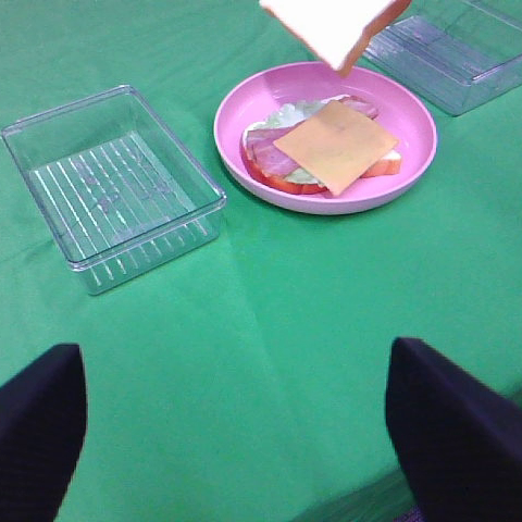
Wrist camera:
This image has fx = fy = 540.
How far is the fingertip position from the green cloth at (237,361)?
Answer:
Looks like 278 millimeters.
